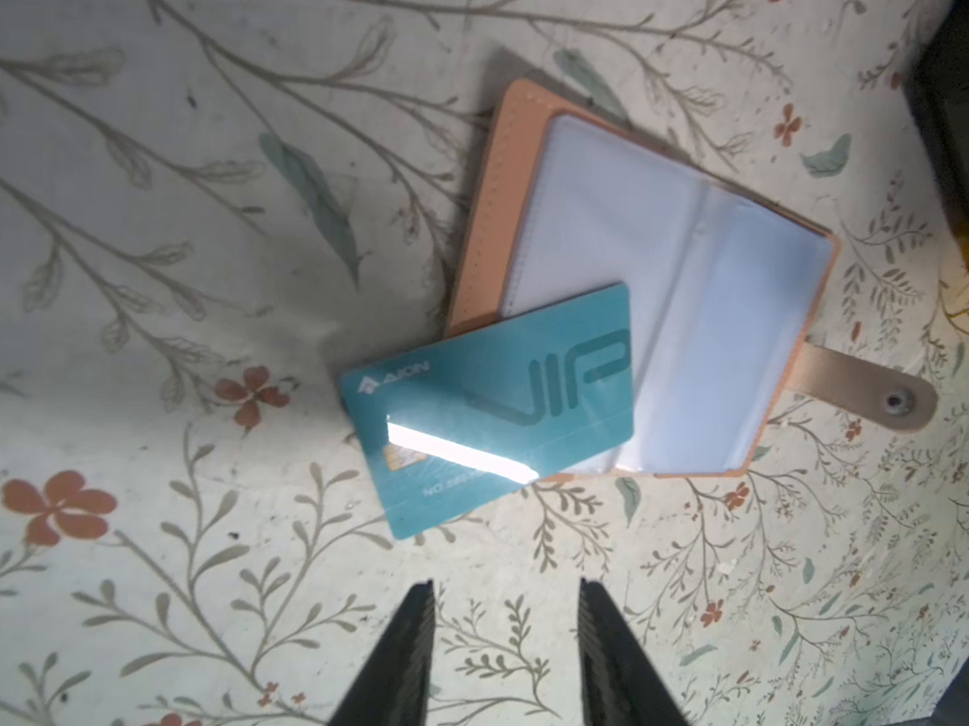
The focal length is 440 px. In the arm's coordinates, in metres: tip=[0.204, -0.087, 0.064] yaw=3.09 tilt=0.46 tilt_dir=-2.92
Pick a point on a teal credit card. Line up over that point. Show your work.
Teal credit card: pixel (479, 413)
Where the gripper would land: (441, 489)
Gap right in the picture: about 0.012 m
Gap up in the picture: about 0.023 m
Picture right, in the arm's axes = (cos(yaw), sin(yaw)) = (cos(3.09), sin(3.09)) = (-0.999, 0.052)
Picture up, in the arm's axes = (-sin(yaw), cos(yaw)) = (-0.052, -0.999)
Move = gap right * picture right + gap up * picture up = 0.012 * (-0.999, 0.052) + 0.023 * (-0.052, -0.999) = (-0.013, -0.022) m
New position = tip + move = (0.204, -0.087) + (-0.013, -0.022) = (0.191, -0.109) m
Distance to move = sqrt((-0.013)^2 + (-0.022)^2) = 0.026 m
Lined up to begin with (within 0.02 m)? 0.026 >= 0.02, so no
